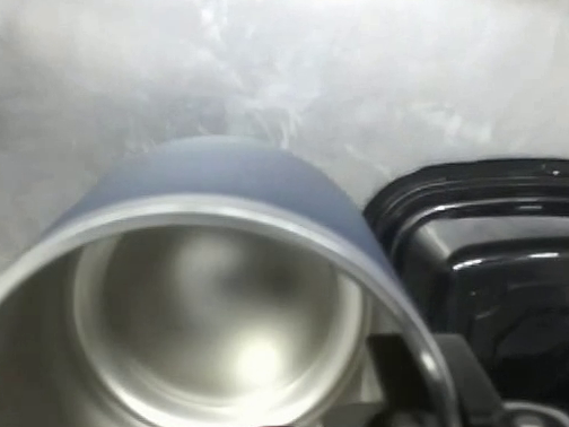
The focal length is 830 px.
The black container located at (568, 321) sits 27.7 cm from the camera.
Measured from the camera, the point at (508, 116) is 30.7 cm away.
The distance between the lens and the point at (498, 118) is 30.7 cm.
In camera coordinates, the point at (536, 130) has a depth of 30.9 cm.
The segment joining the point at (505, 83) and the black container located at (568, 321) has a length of 8.8 cm.
